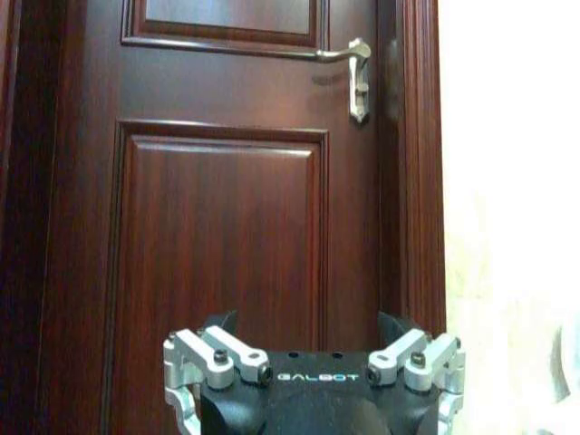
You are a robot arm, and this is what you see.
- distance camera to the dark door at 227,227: 61.7 cm
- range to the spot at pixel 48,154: 56.2 cm
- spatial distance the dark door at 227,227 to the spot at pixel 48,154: 35.1 cm
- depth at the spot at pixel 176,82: 62.9 cm
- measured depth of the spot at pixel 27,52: 51.5 cm
